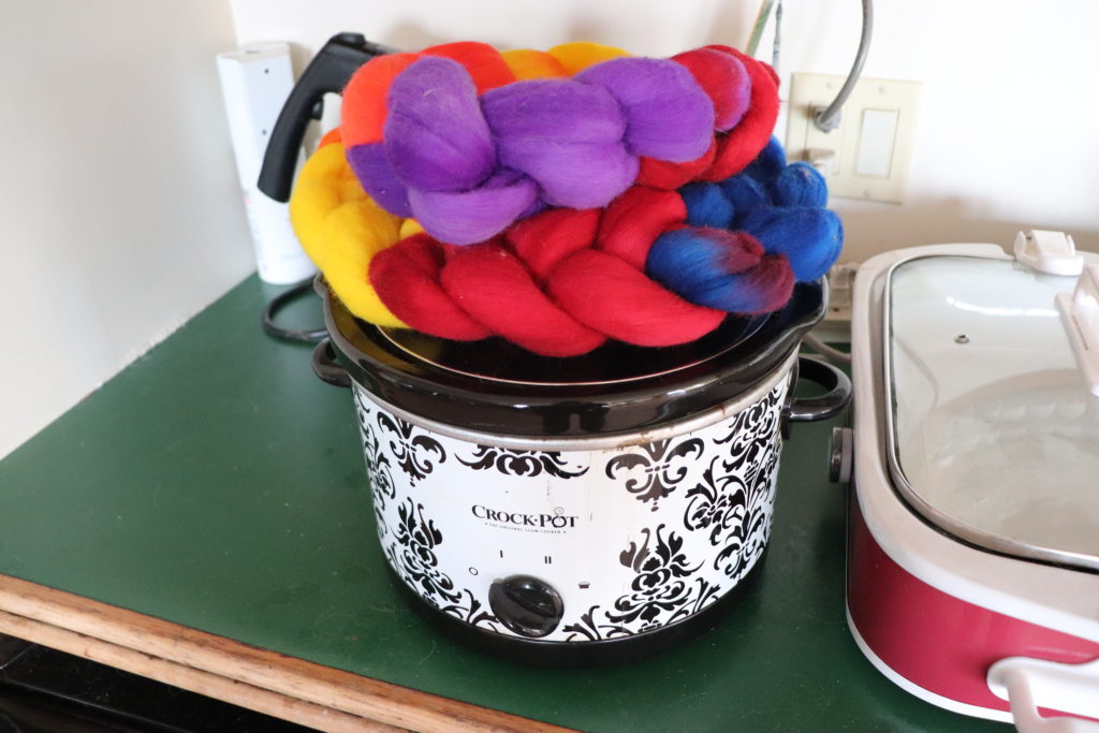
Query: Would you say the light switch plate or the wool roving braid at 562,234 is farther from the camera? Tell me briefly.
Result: The light switch plate, I'd say.
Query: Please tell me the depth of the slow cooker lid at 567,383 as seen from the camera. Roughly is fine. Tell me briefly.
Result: Looks like 74 cm.
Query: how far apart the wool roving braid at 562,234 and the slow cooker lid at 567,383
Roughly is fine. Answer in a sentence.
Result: The distance is about 9 cm.
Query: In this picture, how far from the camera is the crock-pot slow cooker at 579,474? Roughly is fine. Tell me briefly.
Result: Somewhere near 76 cm.
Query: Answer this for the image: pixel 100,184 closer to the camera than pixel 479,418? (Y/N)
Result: N
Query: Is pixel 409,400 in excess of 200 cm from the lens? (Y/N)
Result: N
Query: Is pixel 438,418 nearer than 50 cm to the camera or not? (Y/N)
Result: N
